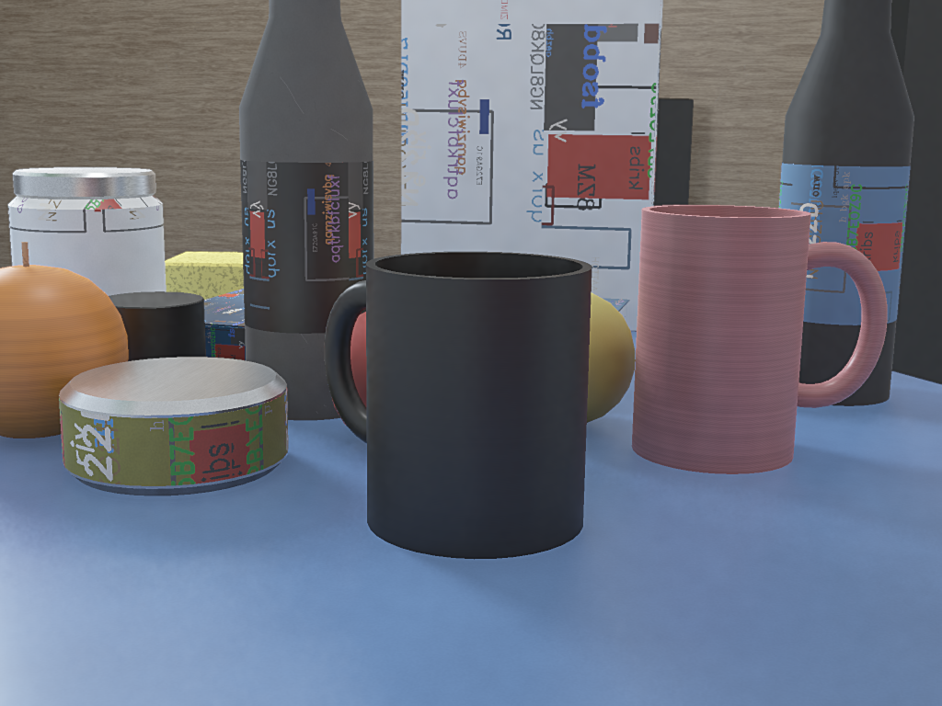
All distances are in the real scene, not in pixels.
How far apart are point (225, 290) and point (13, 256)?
15.6cm

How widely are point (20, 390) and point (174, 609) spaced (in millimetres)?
171

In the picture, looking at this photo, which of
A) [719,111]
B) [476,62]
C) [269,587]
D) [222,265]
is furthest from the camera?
[719,111]

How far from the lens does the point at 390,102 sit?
3.428m

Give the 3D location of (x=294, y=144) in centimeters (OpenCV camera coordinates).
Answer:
(-7.6, -9.0, 49.0)

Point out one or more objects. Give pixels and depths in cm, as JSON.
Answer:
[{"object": "can", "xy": [174, 425], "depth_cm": 40.2}]

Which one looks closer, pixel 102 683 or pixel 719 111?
pixel 102 683

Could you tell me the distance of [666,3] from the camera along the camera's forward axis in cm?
317.9

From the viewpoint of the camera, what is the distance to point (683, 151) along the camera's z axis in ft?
10.126

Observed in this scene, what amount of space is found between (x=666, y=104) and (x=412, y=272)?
2766mm

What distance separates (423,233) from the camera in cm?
75.7

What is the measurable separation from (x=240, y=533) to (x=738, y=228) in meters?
0.211

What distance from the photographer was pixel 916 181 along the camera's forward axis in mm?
2137

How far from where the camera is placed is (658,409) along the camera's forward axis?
453 mm

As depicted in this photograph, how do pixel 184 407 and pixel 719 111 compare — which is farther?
pixel 719 111

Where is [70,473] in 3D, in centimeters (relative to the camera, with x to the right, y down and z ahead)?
(-14.8, 4.5, 42.1)

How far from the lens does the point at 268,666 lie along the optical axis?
0.932 ft

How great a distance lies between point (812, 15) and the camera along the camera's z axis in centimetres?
309.2
